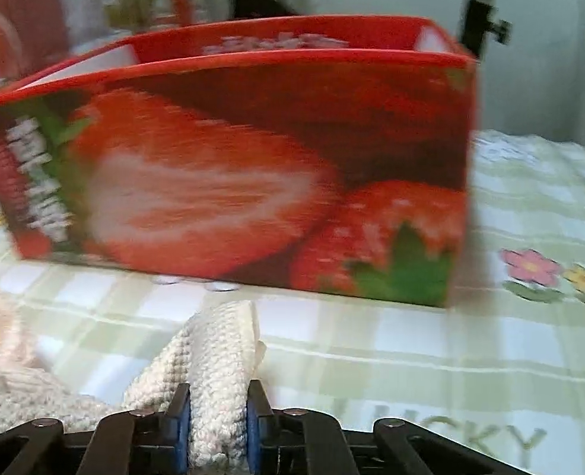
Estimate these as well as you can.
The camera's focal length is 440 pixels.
1. Camera-to-surface at <99, 40> range?
a) 62.6in
b) 30.4in
b
2. Camera-to-surface at <221, 414> range?
a) 4.4in
b) 9.0in
a
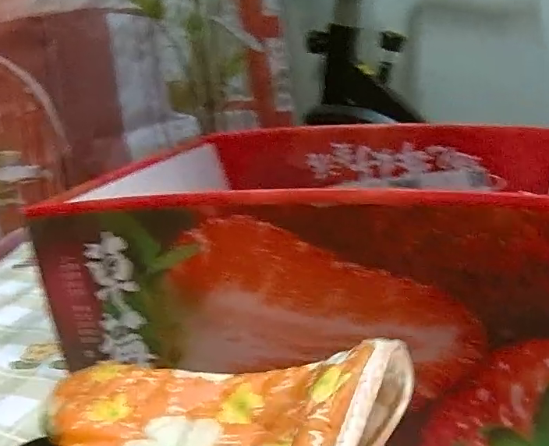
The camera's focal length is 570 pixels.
3. Camera-to-surface at <296, 408> range?
a) 11.9in
b) 6.9in
b
4. Camera-to-surface at <165, 192> range?
a) 78.6in
b) 36.5in
c) 16.9in
d) 169.3in
c
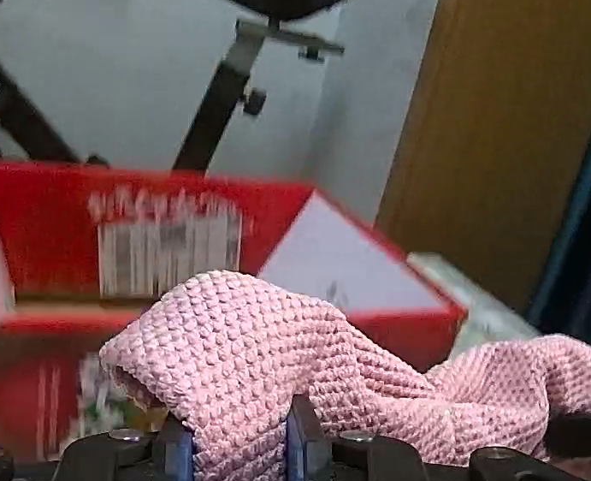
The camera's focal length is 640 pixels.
5. Camera-to-surface at <188, 8> range?
a) 84.8in
b) 33.5in
c) 21.1in
d) 53.3in
d
6. Camera-to-surface at <137, 62> range?
a) 118.7in
b) 54.0in
b
